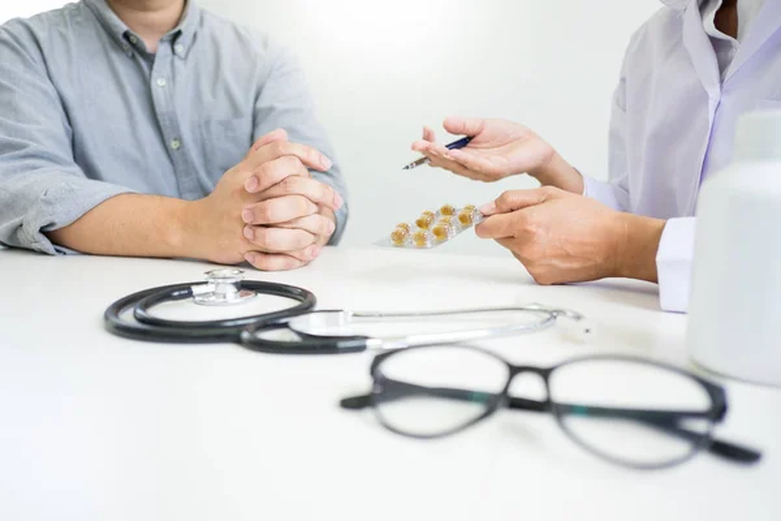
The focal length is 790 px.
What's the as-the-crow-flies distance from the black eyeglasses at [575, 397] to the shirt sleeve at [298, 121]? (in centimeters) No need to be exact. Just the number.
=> 61
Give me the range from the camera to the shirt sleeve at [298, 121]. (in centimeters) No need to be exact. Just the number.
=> 89
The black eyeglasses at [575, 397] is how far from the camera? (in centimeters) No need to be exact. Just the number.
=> 36
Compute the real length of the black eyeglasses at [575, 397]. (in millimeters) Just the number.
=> 184
